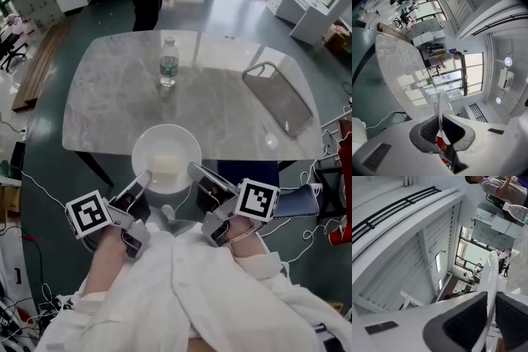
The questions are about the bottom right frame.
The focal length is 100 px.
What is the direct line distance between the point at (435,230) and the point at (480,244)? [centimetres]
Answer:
Close to 244.7 cm.
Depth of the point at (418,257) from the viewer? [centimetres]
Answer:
The camera is 358.1 cm from the point at (418,257).
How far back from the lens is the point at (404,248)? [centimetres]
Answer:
Roughly 288.8 cm from the viewpoint.
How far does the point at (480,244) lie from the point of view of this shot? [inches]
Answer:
Maybe 191.5 in.
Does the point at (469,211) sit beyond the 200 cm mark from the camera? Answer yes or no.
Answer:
Yes
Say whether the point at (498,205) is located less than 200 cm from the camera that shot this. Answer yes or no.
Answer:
No
